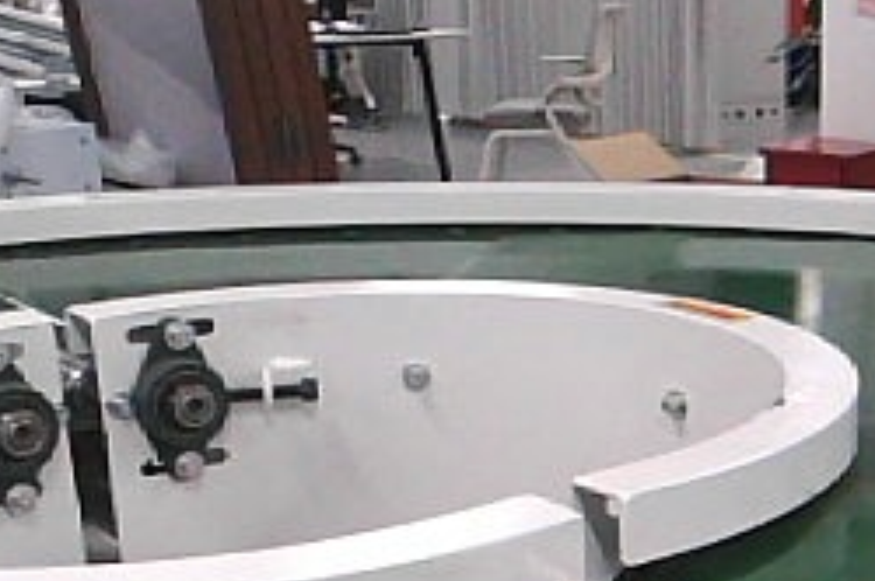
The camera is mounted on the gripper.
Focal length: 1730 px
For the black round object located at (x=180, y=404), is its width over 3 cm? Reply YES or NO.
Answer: YES
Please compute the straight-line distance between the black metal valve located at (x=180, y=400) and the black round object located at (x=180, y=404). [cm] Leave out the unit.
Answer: 0.2
